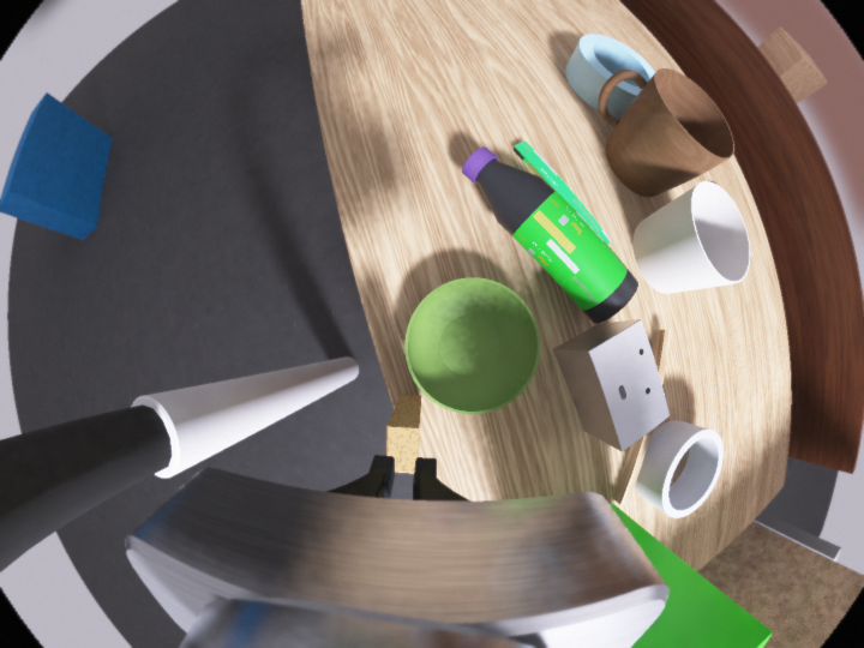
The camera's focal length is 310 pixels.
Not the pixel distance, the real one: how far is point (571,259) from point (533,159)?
about 11.5cm
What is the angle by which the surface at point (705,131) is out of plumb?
about 2 degrees
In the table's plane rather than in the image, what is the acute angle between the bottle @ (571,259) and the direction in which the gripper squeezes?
about 43 degrees
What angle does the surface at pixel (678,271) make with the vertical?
about 2 degrees
